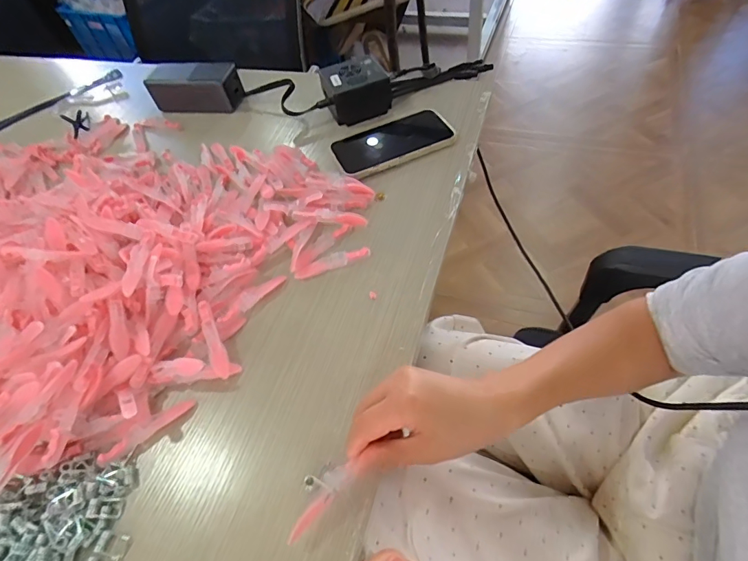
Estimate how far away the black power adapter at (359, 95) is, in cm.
55.7
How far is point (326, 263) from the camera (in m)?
0.42
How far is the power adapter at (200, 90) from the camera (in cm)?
61.5
